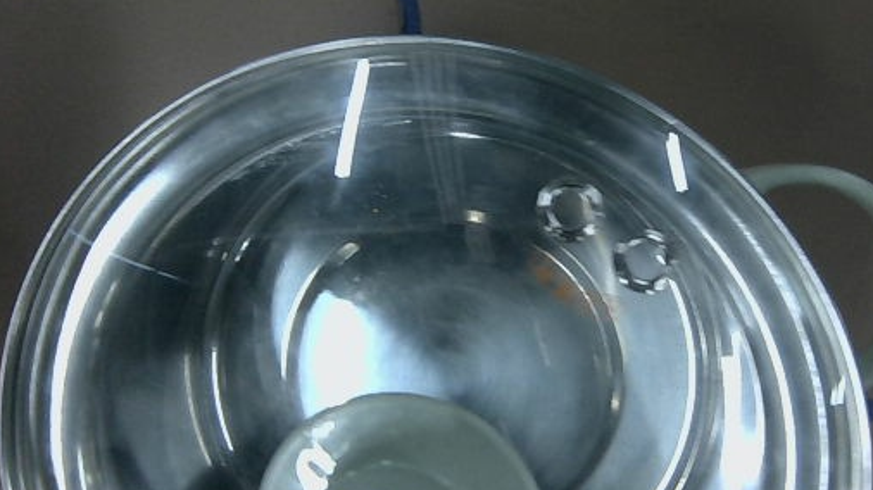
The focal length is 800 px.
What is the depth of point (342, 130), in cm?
23.8
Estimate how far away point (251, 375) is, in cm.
29.8
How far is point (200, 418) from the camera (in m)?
0.283
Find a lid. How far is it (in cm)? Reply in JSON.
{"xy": [468, 225], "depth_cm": 29.5}
